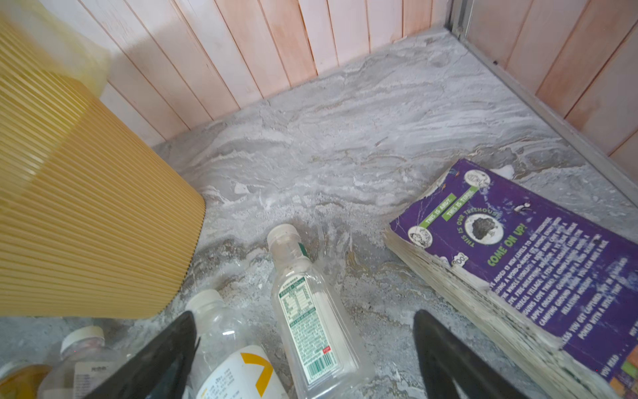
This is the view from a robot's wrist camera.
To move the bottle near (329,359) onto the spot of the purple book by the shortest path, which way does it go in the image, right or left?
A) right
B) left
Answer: A
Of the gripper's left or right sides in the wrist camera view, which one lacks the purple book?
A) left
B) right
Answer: A
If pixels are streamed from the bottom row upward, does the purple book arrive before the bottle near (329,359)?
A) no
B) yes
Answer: A
